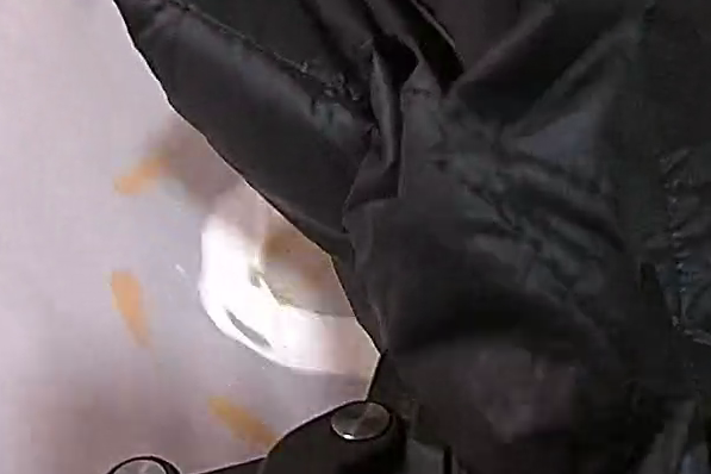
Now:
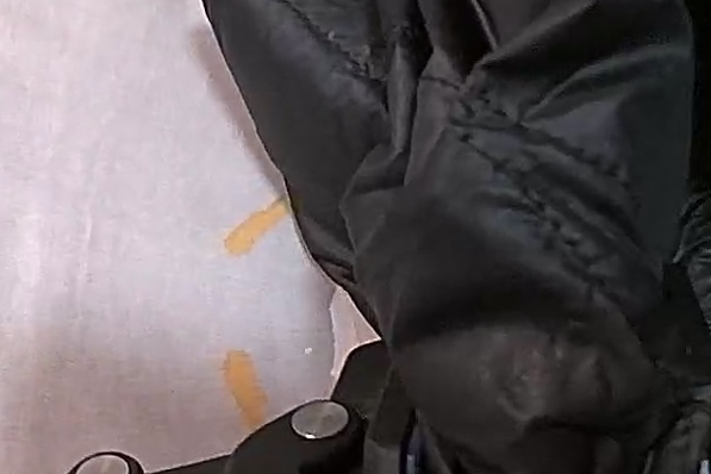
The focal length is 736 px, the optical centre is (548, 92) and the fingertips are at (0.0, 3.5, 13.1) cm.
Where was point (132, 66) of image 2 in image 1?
[57, 54]
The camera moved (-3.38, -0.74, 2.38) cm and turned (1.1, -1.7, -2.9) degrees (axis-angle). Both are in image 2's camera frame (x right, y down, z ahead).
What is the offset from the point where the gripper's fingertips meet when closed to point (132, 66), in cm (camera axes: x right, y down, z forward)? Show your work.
Match in image 1: (57, 54)
Lens distortion: too large to triangulate
Depth ~ 13.8 cm
Right of the camera ~ -8.8 cm
Down from the camera ~ -0.6 cm
From the fingertips = (right, down, depth) - fingertips = (-8.8, -0.6, 13.8) - (0.0, 3.5, 13.1) = (-8.8, -4.1, 0.7) cm
Between the fingers? no
